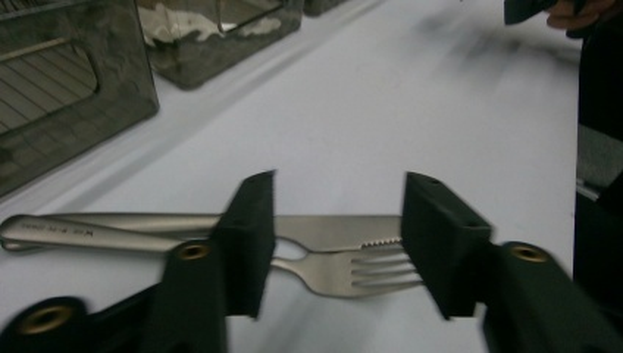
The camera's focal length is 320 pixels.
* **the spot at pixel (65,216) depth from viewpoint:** 154 mm.
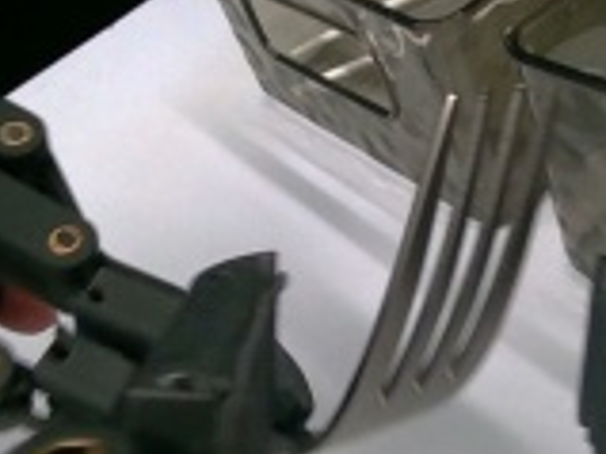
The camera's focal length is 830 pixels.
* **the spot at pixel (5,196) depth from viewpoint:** 144 mm.
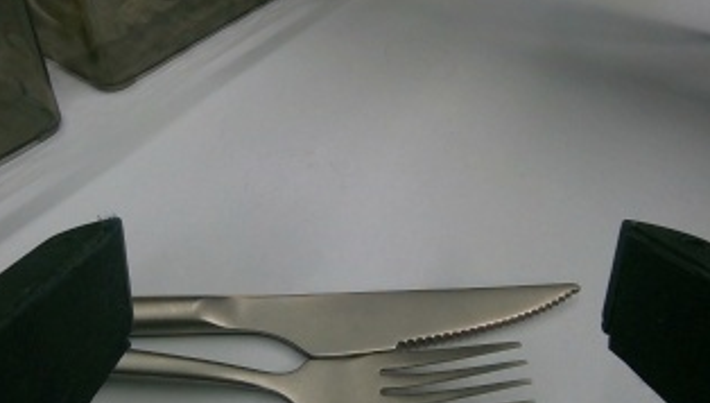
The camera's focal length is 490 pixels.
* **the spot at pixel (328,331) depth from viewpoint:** 153 mm.
